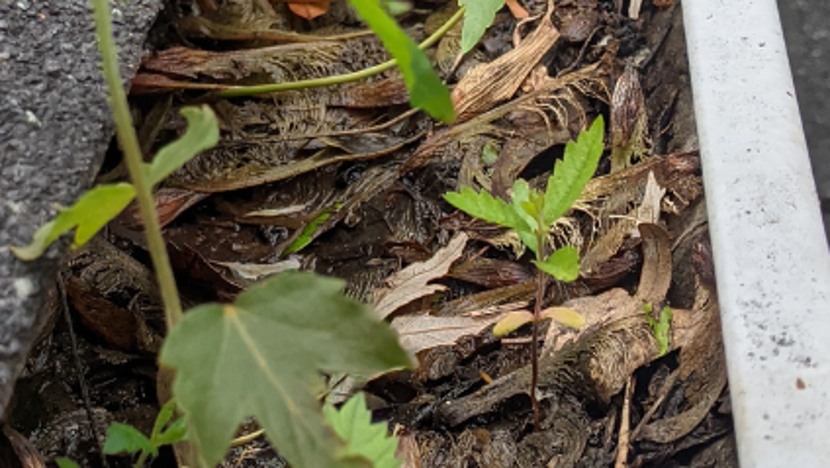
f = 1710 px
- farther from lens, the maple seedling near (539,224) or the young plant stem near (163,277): the maple seedling
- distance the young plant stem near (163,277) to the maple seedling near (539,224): 0.090 m
